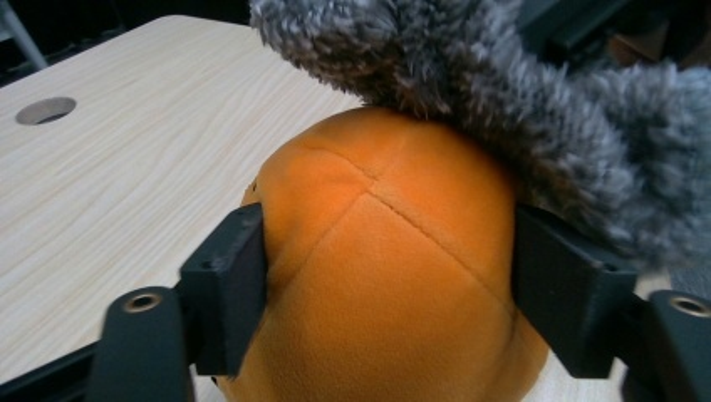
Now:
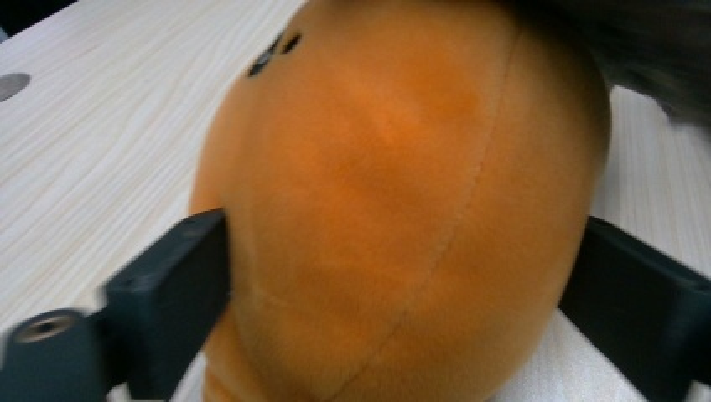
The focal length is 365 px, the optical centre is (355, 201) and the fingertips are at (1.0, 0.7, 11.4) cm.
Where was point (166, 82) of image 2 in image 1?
[198, 122]
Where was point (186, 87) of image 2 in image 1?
[216, 128]
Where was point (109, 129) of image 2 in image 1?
[146, 159]
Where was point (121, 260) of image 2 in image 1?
[152, 279]
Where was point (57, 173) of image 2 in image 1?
[98, 194]
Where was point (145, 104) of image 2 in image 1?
[178, 140]
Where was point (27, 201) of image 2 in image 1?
[70, 218]
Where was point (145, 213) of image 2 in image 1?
[173, 240]
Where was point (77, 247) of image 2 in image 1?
[113, 264]
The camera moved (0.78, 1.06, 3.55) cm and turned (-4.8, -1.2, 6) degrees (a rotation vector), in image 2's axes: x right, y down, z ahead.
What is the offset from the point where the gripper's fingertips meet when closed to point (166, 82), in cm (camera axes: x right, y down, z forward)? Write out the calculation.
In image 1: (198, 122)
Lens distortion: small
With the camera's turn undone = (198, 122) rotated by (4.8, 1.2, -6) degrees = (195, 107)
Disparity in x = 195 - 166 = 29 px
Pixels from centre = 195 - 355 = -160 px
Depth = (focal length * move right - pixels from centre * move ahead) / disparity = (365 * 0.78 - (-160) * 3.55) / 29 = (284.7 - (-568)) / 29 = 852.7 / 29 = 29.4 cm
Right of the camera = (x - centre x) * depth / focal length = (166 - 355) * 29.4 / 365 = -15.2 cm
Down from the camera = (y - centre y) * depth / focal length = (82 - 201) * 29.4 / 365 = -9.6 cm
From the fingertips = (right, down, depth) - fingertips = (-15.2, -9.6, 29.4) - (1.0, 0.7, 11.4) = (-16.2, -10.3, 18.0) cm
If I closed now, would that point be between the fingertips? no
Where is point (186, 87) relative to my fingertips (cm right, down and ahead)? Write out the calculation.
In image 1: (216, 128)
Lens distortion: small
With the camera's turn undone = (216, 128) rotated by (4.8, 1.2, -6) degrees = (214, 111)
Disparity in x = 214 - 186 = 28 px
Pixels from centre = 214 - 355 = -141 px
Depth = (focal length * move right - pixels from centre * move ahead) / disparity = (365 * 0.78 - (-141) * 3.55) / 28 = (284.7 - (-500.55)) / 28 = 785.25 / 28 = 28.0 cm
Right of the camera = (x - centre x) * depth / focal length = (186 - 355) * 28.0 / 365 = -13.0 cm
Down from the camera = (y - centre y) * depth / focal length = (87 - 201) * 28.0 / 365 = -8.7 cm
From the fingertips = (right, down, depth) - fingertips = (-13.0, -8.7, 28.0) - (1.0, 0.7, 11.4) = (-14.0, -9.4, 16.6) cm
If I closed now, would that point be between the fingertips? no
